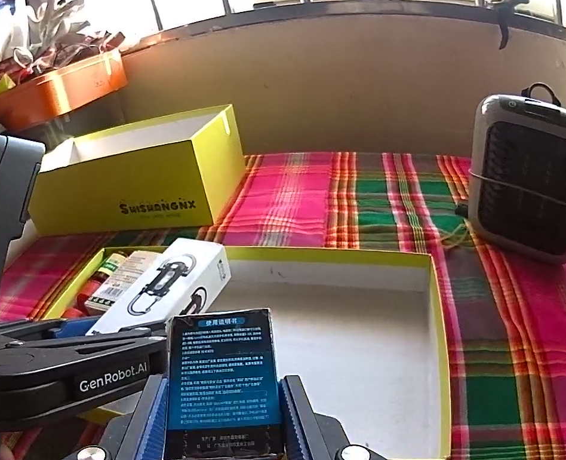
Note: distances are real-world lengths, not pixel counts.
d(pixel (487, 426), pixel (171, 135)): 470 mm.
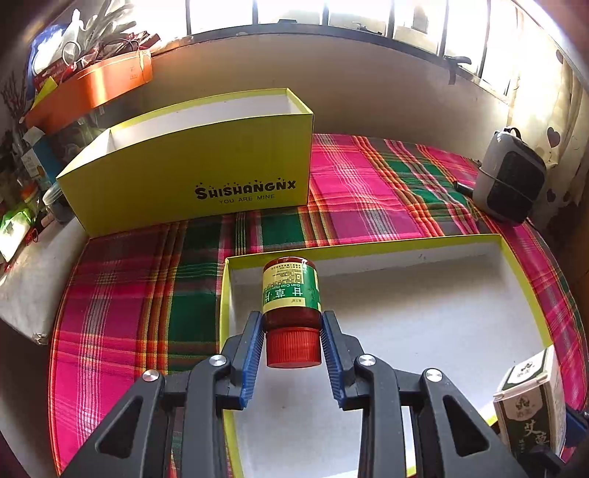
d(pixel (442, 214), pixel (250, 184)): 226 mm.
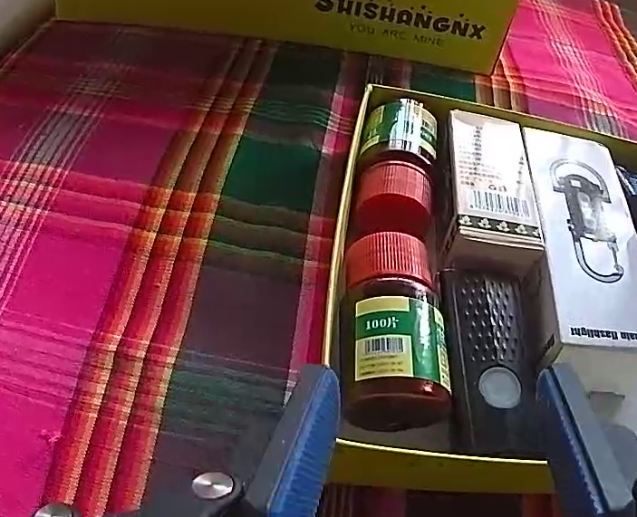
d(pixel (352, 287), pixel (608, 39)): 345 mm.
